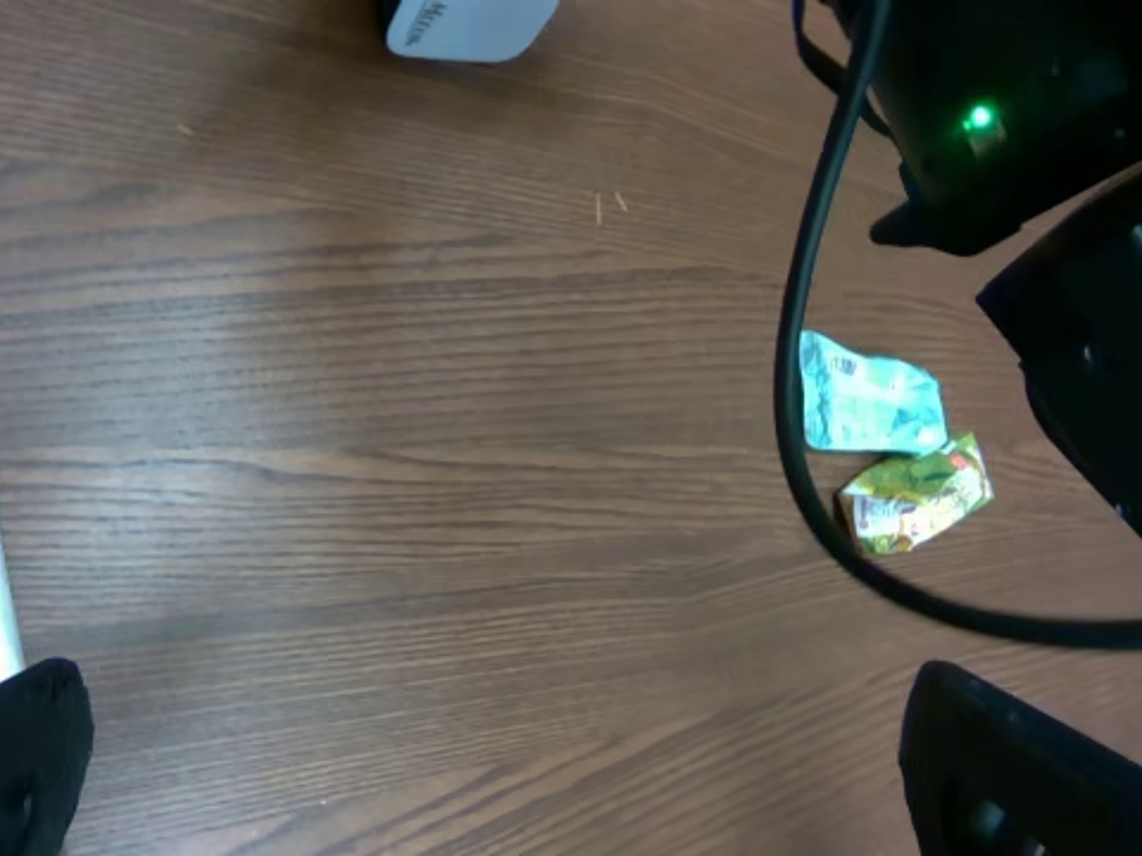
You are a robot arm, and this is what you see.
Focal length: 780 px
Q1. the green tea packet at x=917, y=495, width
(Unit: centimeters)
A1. I'd estimate 5.6 centimeters.

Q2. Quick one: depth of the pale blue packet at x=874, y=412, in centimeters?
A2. Estimated at 54.4 centimeters.

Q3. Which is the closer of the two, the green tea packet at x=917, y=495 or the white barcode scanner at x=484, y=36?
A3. It looks like the white barcode scanner is nearer.

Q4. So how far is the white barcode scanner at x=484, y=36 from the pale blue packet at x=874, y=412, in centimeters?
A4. Around 36.5 centimeters, point to point.

